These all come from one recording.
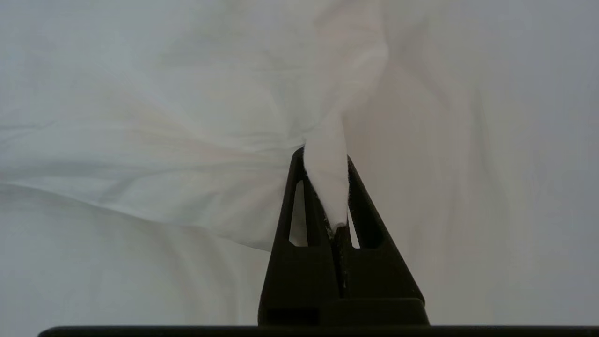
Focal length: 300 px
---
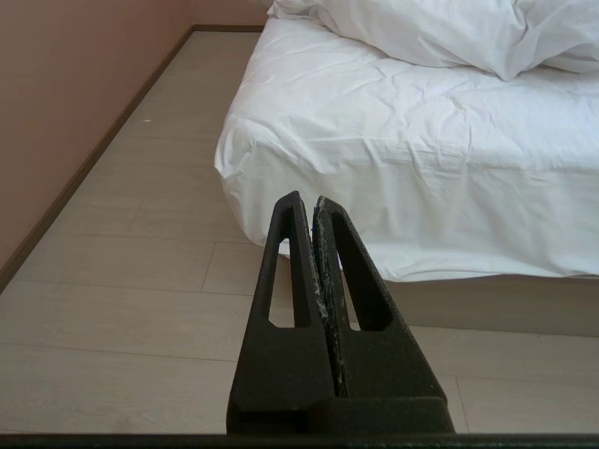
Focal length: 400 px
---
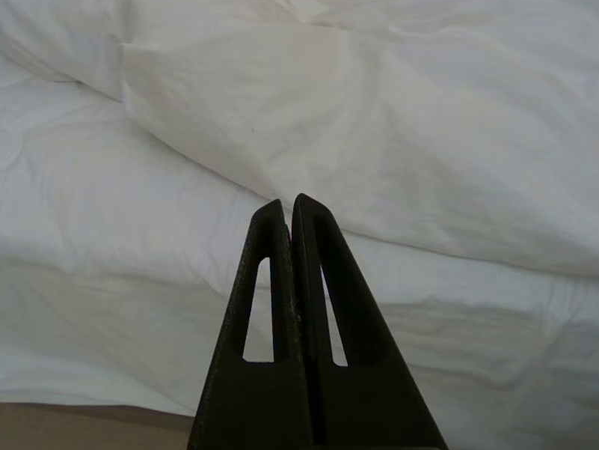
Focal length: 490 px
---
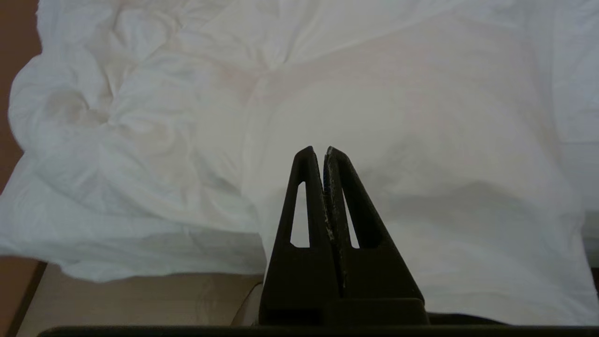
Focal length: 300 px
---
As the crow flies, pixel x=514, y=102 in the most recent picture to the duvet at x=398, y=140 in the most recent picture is 13 centimeters.
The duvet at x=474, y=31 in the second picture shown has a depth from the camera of 72 centimeters.
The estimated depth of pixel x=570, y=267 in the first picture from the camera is 19 centimeters.
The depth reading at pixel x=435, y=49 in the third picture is 46 centimeters.
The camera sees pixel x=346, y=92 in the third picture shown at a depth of 45 centimeters.
